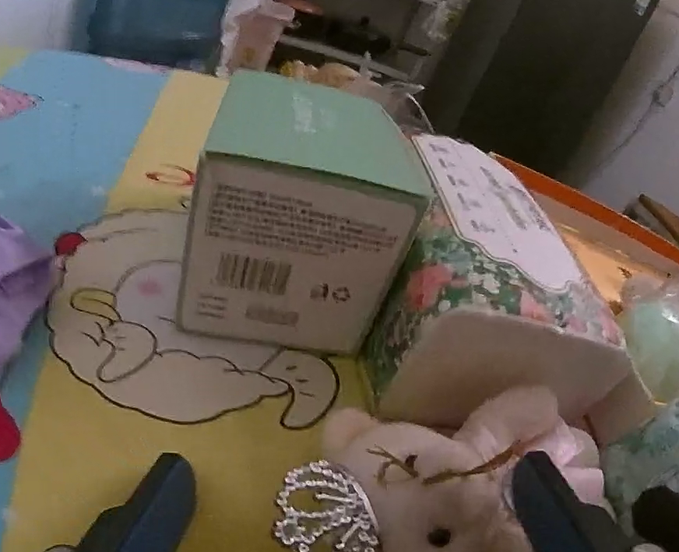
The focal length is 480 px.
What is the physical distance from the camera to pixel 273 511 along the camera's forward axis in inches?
4.51

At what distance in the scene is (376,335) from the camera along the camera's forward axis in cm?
15.8

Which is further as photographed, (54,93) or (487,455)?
(54,93)

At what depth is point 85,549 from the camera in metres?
0.07

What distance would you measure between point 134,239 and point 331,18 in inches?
75.67

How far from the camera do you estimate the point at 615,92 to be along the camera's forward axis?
6.074 feet

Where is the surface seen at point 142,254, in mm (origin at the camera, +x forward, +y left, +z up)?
(173, 75, 9)

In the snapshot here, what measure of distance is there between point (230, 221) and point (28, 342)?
0.07m

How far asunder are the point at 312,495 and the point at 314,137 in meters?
0.10

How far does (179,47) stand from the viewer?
2.473 ft

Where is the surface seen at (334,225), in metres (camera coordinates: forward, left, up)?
(0.132, 0.001, 0.014)

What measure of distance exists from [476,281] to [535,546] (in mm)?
72

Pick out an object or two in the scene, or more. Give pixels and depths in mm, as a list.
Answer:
- silver crown (358, 525): 91 mm
- dark fridge (550, 43): 1583 mm
- floral tissue box (487, 268): 135 mm
- green box (300, 222): 130 mm

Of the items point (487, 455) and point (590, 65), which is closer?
point (487, 455)

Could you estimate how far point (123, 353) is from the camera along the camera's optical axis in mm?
135

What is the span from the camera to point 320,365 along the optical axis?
16.0cm

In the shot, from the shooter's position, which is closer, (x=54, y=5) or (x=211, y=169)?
(x=211, y=169)

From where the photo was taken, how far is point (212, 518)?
0.11m
